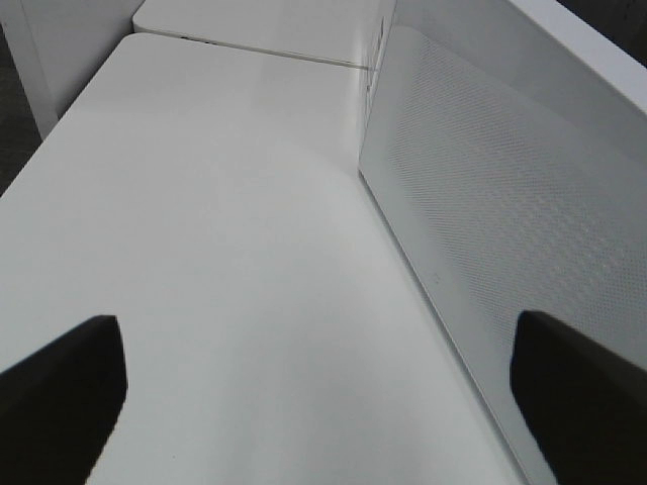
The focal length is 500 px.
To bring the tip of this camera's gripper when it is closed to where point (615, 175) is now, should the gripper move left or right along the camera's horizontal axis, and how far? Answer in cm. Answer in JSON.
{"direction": "right", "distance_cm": 13.7}

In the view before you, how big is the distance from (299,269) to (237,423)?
0.464ft

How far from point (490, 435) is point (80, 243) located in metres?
0.36

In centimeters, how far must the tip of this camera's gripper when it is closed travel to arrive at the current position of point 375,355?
28.6

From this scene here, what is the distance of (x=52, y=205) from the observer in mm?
461

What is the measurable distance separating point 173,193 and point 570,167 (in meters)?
0.36

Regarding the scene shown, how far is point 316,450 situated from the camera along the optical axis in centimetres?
34.2

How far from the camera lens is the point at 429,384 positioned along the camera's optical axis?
38.3 centimetres

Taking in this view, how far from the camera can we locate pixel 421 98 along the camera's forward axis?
39.3 centimetres

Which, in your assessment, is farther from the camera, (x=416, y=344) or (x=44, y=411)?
(x=416, y=344)

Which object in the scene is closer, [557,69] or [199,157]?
[557,69]

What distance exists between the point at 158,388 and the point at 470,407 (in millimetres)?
229

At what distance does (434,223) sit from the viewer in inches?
15.81

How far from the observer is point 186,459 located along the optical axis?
330 millimetres

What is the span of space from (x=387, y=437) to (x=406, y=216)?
0.18 metres

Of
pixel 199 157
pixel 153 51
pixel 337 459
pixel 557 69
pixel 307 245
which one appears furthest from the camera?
pixel 153 51

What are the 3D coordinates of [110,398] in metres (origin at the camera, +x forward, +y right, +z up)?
(0.113, -0.047, -0.040)

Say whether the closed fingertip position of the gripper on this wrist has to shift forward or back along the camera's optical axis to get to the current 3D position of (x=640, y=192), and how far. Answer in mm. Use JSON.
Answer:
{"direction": "forward", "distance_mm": 104}

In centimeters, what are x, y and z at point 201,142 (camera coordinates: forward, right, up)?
(54.2, -13.0, 8.4)

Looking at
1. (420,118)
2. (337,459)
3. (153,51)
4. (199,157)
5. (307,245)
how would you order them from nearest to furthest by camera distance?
(337,459)
(420,118)
(307,245)
(199,157)
(153,51)

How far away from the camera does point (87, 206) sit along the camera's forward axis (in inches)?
18.32

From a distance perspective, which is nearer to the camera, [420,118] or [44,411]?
[44,411]

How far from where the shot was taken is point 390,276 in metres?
0.45

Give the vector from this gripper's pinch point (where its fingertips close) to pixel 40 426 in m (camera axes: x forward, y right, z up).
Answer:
(-0.034, -0.048, -0.004)

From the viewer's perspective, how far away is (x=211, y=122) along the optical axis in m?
0.57

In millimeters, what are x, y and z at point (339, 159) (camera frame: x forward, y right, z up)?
(548, 19, 68)
